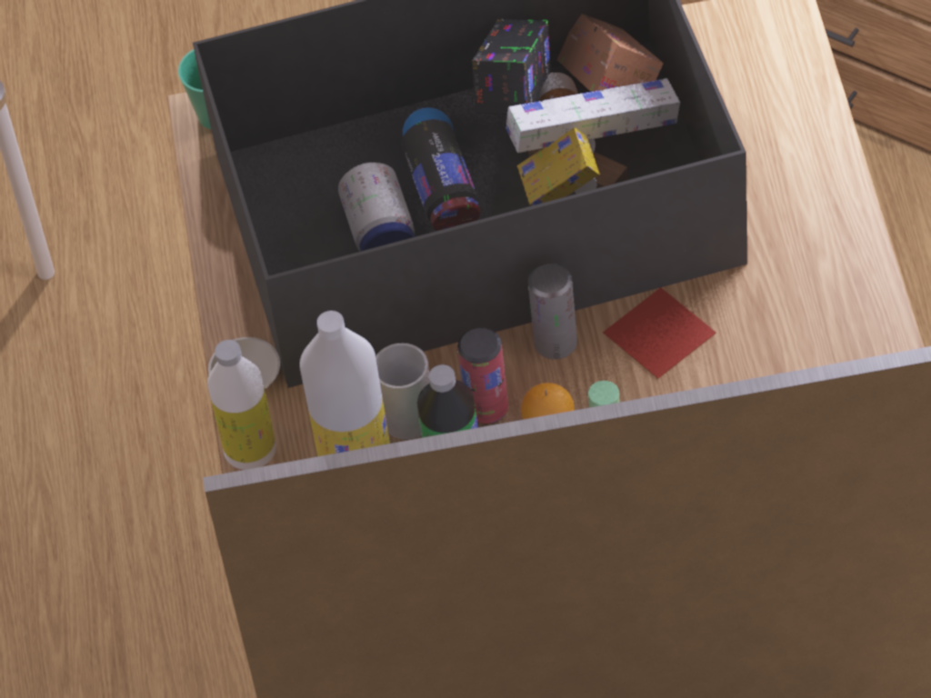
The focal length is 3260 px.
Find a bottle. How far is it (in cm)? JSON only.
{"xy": [241, 408], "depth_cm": 387.8}
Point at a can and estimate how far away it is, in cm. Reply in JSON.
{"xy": [553, 311], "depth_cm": 395.9}
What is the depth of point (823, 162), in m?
4.20
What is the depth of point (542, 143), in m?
4.06
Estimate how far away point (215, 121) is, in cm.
404.5
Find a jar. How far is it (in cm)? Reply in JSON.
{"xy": [375, 206], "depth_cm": 410.9}
